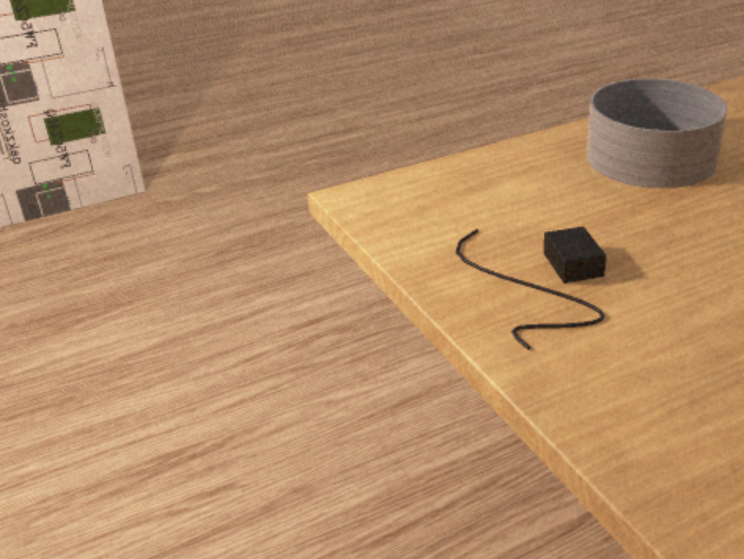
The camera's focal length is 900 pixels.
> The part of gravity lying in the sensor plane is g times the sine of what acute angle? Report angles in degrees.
56
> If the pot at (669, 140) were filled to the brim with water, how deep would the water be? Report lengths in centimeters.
7
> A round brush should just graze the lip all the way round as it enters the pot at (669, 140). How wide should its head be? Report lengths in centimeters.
16
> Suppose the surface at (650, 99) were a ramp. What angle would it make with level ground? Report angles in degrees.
90
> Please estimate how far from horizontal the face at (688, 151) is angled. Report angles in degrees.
90
